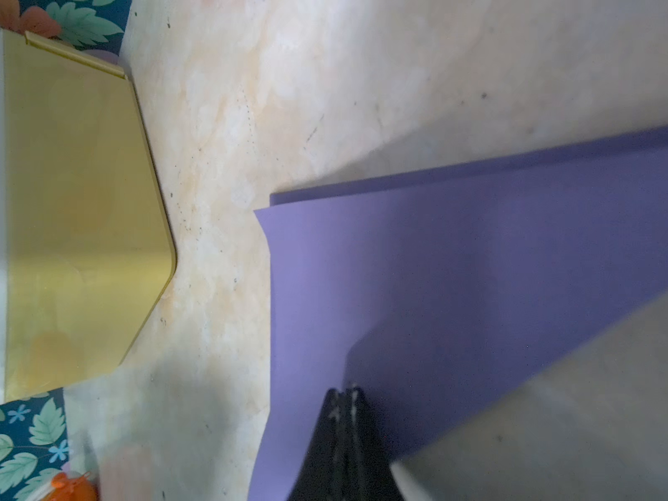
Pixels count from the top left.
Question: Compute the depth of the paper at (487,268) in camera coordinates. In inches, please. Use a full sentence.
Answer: The z-distance from the camera to the paper at (487,268) is 2.8 in.

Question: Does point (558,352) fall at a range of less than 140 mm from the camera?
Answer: yes

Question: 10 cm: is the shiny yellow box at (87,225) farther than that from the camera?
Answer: yes

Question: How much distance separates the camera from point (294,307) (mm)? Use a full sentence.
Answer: Along the camera's viewing axis, point (294,307) is 117 mm out.

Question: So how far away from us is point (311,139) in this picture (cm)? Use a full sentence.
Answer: In this image, the depth of point (311,139) is roughly 11.2 cm.

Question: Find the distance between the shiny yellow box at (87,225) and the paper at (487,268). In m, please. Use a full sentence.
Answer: The real-world distance between the shiny yellow box at (87,225) and the paper at (487,268) is approximately 0.209 m.

